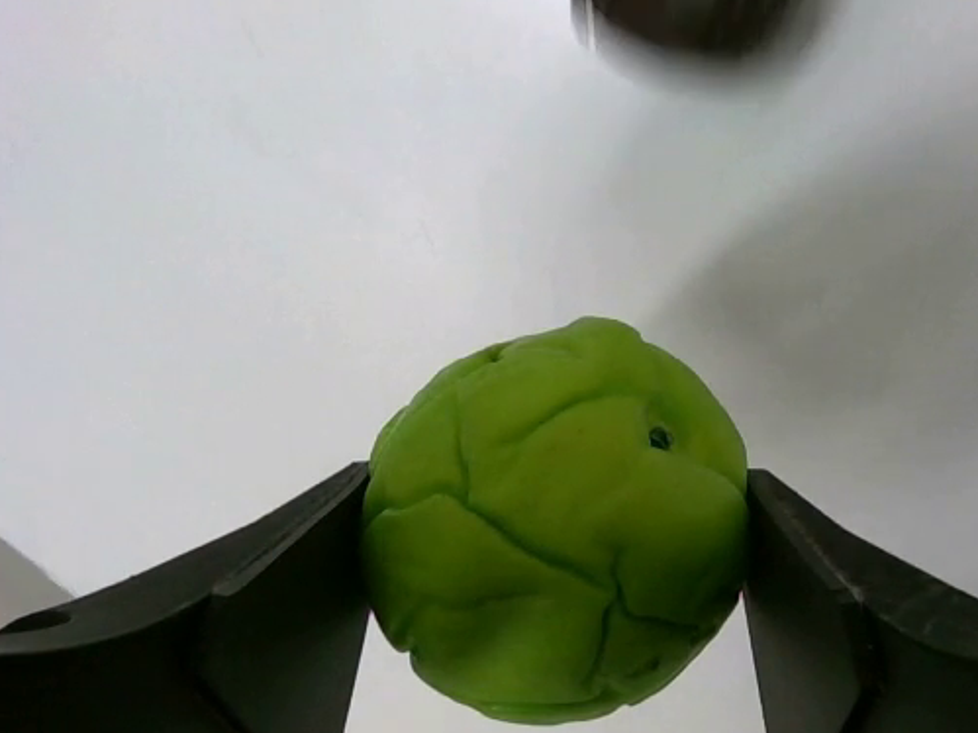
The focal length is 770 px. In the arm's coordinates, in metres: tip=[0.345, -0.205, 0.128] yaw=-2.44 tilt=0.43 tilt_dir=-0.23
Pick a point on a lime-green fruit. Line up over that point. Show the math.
Lime-green fruit: at (555, 512)
Spot straight below the gripper: (559, 483)
Offset right in the image ≈ 0.010 m
Offset up in the image ≈ 0.019 m (measured parallel to the ground, though from here the point appears below the landing spot)
Image right, in the arm's axes = (cos(yaw), sin(yaw)) = (cos(-2.44), sin(-2.44)) = (-0.764, -0.645)
Image up, in the arm's axes = (-sin(yaw), cos(yaw)) = (0.645, -0.764)
Move = offset right × image right + offset up × image up = 0.010 × (-0.764, -0.645) + 0.019 × (0.645, -0.764) = (0.005, -0.021) m
Goal = tip + move = (0.345, -0.205) + (0.005, -0.021) = (0.350, -0.226) m
Length of the move = √(0.005² + (-0.021)²) = 0.022 m
Lined up already (within 0.02 m)? 0.022 ≥ 0.02, so no
